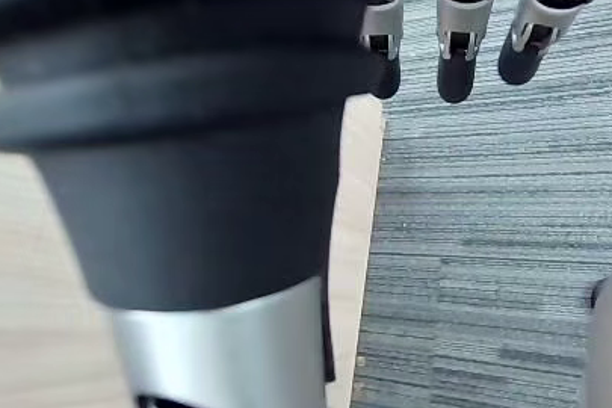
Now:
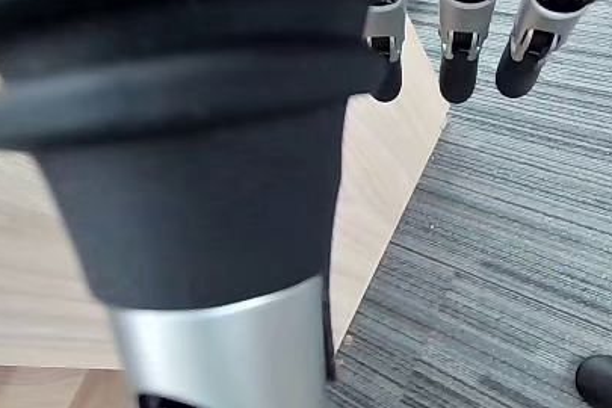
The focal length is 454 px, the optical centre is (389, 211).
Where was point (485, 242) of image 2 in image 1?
[460, 221]
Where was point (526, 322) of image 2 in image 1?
[524, 283]
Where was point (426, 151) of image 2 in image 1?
[376, 155]
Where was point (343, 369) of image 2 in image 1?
[365, 390]
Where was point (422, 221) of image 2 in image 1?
[394, 222]
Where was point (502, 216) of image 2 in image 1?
[468, 191]
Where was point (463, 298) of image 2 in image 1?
[457, 282]
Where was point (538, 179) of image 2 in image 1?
[489, 145]
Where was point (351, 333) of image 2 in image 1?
[361, 353]
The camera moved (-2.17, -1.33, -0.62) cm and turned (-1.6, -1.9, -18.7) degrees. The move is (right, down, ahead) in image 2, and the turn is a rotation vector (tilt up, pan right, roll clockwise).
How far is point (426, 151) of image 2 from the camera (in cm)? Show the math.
Match in image 1: (376, 155)
Lens distortion: small
Without the rotation = (376, 155) rotated by (1.6, 1.9, 18.7) degrees = (412, 144)
Disparity in x = 412 − 426 = -14 px
Pixels from centre = 412 − 389 = 23 px
Depth = (focal length × move right − pixels from centre × move ahead) / disparity = (454 × (-2.17) − 23 × (-0.62)) / (-14) = (-985.18 − (-14.26)) / (-14) = -970.92 / (-14) = 69.4 cm
